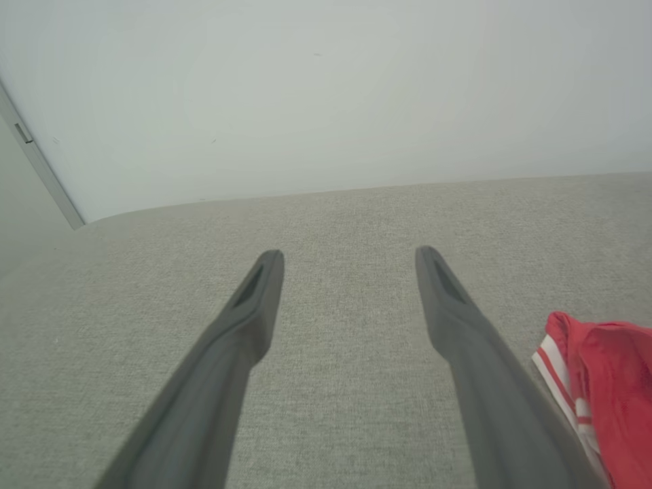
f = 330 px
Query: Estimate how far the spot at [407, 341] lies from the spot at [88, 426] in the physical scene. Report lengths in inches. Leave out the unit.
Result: 8.0
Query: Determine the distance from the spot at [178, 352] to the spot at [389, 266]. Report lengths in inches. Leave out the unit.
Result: 6.8
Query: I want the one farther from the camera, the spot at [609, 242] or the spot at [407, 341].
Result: spot at [609, 242]
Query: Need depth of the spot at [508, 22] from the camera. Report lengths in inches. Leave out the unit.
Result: 17.3
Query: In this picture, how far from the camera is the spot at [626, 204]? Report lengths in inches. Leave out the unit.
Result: 12.0
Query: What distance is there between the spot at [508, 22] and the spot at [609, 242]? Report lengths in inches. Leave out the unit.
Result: 14.8
